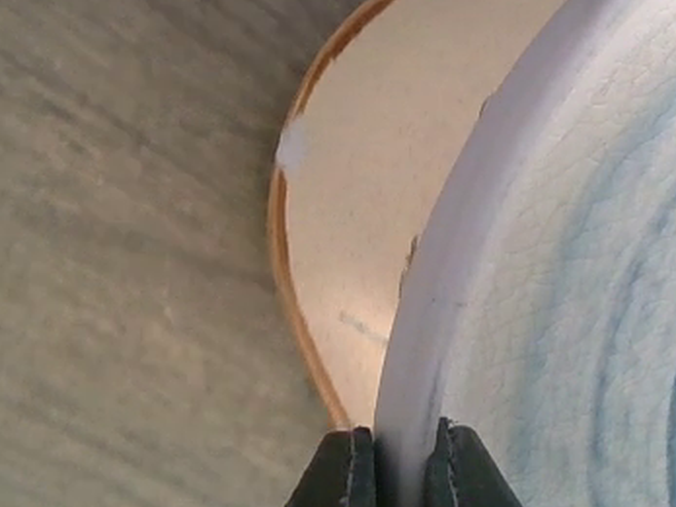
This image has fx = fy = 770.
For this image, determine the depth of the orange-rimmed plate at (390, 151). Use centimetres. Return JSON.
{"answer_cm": 21.2}
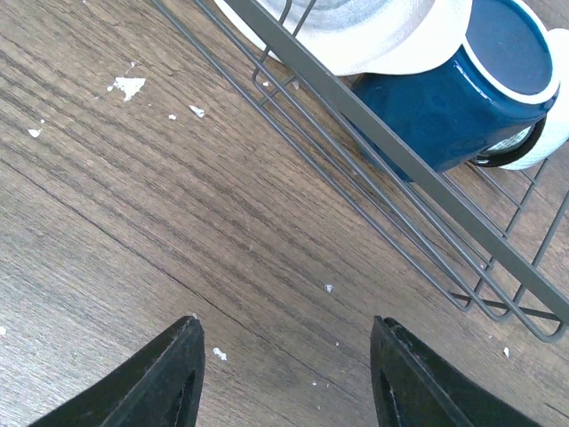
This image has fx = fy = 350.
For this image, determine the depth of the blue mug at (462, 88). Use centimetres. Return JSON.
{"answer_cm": 16.1}
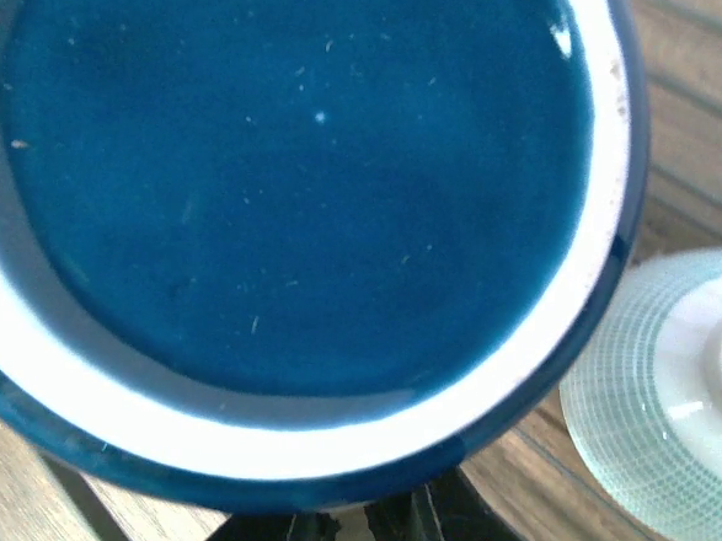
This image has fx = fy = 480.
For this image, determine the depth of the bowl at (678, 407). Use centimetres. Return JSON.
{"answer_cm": 14.5}
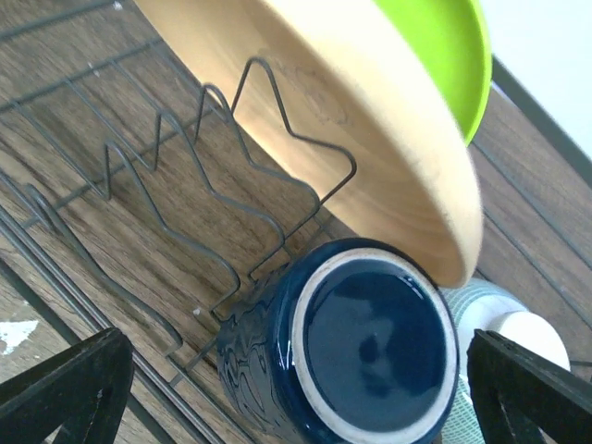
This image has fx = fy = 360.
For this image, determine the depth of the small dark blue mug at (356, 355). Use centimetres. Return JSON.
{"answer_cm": 12.6}
